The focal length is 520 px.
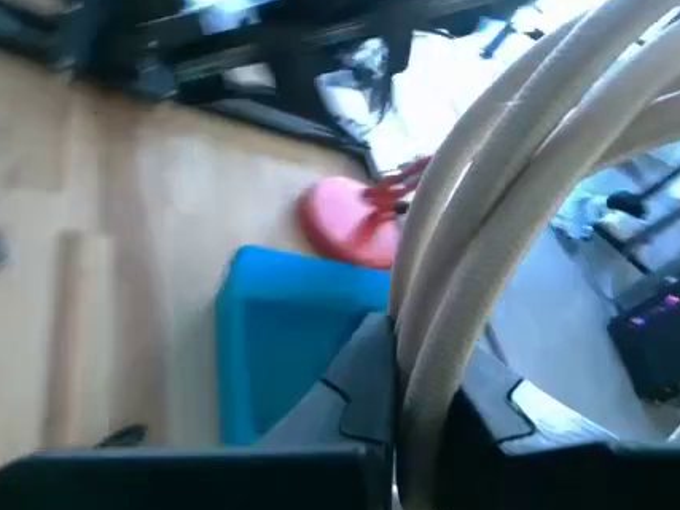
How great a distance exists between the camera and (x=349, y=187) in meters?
0.694

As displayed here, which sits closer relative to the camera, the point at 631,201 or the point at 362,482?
the point at 362,482

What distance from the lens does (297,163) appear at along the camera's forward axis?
0.719 metres

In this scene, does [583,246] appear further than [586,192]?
No

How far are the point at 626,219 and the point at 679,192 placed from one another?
1.169 ft

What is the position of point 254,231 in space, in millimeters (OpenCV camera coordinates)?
(-97, -27, 595)

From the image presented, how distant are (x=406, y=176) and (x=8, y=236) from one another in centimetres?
40.9

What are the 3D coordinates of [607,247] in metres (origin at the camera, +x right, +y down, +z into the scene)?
(1.873, -0.050, 3.519)

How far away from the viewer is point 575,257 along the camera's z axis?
10.523 feet

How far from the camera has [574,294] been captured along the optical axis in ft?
9.457

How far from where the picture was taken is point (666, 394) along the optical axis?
2.513 metres

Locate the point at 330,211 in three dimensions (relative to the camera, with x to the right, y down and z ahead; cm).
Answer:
(-1.1, -5.5, 64.2)

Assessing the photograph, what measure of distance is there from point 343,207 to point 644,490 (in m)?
0.630

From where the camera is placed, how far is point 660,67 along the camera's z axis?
70 mm

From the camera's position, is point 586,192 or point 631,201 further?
point 586,192

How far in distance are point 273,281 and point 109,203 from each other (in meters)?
0.177

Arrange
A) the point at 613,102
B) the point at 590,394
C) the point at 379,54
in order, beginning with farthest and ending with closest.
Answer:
the point at 590,394 → the point at 379,54 → the point at 613,102

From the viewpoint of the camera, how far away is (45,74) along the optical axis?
56.9cm

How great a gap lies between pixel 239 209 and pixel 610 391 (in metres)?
2.458

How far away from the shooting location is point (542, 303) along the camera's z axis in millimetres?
2624

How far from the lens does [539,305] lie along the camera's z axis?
2603 millimetres

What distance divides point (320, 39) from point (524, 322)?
2.380m

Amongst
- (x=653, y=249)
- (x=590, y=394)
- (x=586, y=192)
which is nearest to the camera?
(x=590, y=394)
